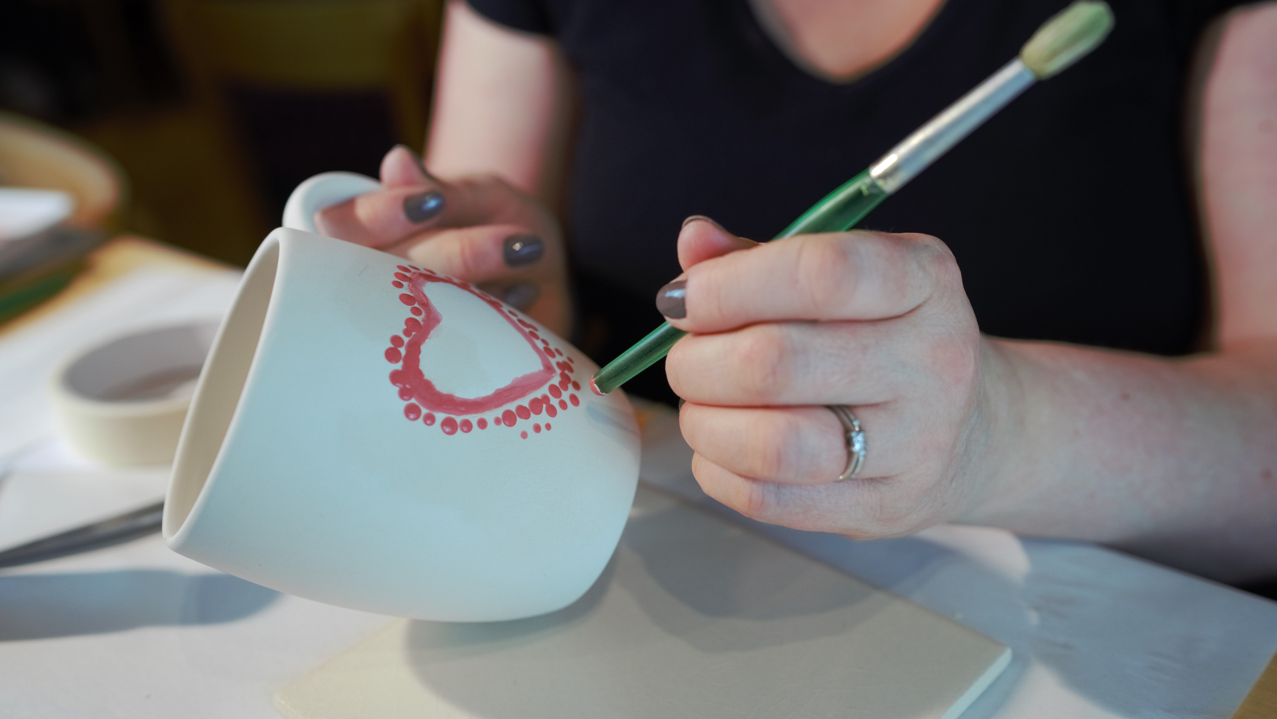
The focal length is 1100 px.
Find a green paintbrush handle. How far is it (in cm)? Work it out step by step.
Location: (808, 224)
Edges: (594, 387), (877, 183)
Size in the image = √((877 − 594)² + (387 − 183)²) = 349 px
Physical size ≈ 8.0 cm
Depth = focal length × physical size ÷ size in the image = 1100 × 8.0 ÷ 349 = 25.2 cm
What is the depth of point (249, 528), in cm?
23.6
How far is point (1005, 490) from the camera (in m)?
0.305
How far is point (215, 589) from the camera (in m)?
0.319
